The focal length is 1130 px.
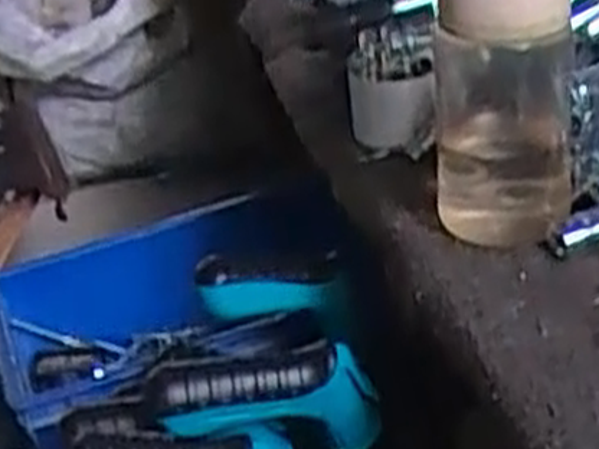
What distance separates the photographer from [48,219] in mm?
1619

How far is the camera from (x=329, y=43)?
0.88 m

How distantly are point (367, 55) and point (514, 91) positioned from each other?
165 millimetres

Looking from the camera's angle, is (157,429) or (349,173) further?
(349,173)

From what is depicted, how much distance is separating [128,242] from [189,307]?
0.09 meters

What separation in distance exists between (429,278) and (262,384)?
0.390 ft

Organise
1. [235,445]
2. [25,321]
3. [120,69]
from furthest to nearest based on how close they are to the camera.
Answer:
[120,69] → [25,321] → [235,445]

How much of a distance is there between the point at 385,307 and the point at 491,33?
11.04 inches

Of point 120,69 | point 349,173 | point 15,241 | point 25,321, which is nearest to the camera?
point 349,173

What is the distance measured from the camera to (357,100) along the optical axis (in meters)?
0.72

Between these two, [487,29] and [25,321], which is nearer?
[487,29]

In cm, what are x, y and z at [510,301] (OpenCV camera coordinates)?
(10.1, 3.7, 54.1)

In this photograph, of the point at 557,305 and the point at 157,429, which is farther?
the point at 157,429

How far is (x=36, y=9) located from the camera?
2.34 metres

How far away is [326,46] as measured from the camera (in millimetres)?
884

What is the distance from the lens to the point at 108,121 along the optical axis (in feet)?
7.11

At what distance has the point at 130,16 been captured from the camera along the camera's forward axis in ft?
6.31

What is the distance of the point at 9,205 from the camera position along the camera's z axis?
5.324 feet

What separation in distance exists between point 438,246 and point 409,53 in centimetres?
15.4

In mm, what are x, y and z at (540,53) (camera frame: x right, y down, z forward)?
(120, -85, 554)

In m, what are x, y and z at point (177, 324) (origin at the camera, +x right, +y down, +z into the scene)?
(-0.116, 0.096, 1.104)

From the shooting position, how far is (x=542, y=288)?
0.55 m

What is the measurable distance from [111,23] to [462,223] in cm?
142.8
